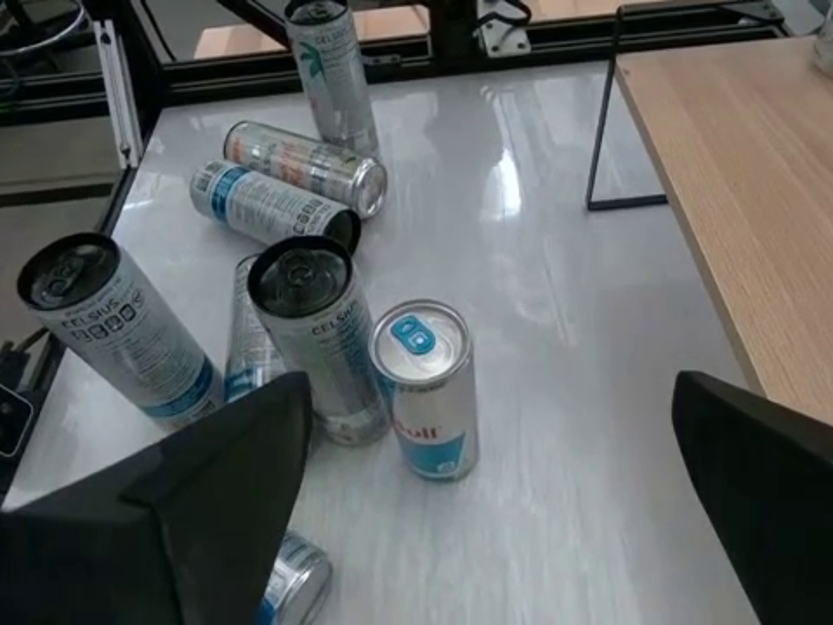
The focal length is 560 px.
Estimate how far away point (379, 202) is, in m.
0.525
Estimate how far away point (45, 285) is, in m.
0.297
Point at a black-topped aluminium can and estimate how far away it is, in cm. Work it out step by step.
Location: (87, 292)
Edge pixels: (88, 363), (162, 300)
Span in pixels = √((162 − 88)² + (363 − 300)²) = 97 px
Real span ≈ 5.3 cm
Depth = focal length × real span / span in pixels = 560 × 5.3 / 97 = 30.6 cm
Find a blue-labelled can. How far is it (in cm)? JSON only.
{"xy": [422, 349], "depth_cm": 28.0}
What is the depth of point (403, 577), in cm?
34.0
